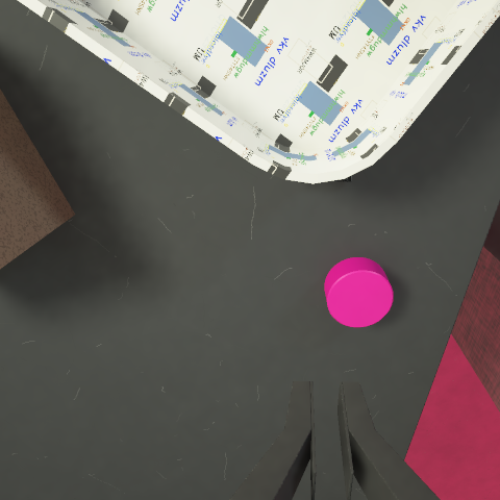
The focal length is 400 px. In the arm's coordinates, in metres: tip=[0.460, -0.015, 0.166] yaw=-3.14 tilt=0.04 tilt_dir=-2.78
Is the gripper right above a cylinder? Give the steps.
Cylinder: pixel (357, 292)
Spot straight below the gripper: (300, 203)
Offset right in the picture ≈ 0.044 m
Offset up in the picture ≈ -0.061 m
Picture right, in the arm's axes = (cos(yaw), sin(yaw)) = (cos(-3.14), sin(-3.14)) = (-1.000, -0.002)
Picture up, in the arm's axes = (-sin(yaw), cos(yaw)) = (0.002, -1.000)
Move = offset right × picture right + offset up × picture up = 0.044 × (-1.000, -0.002) + (-0.061) × (0.002, -1.000) = (-0.044, 0.061) m
New position = tip + move = (0.460, -0.015) + (-0.044, 0.061) = (0.416, 0.046) m
Length of the move = √((-0.044)² + 0.061²) = 0.075 m
Lined up (within 0.02 m)? 0.075 ≥ 0.02, so no
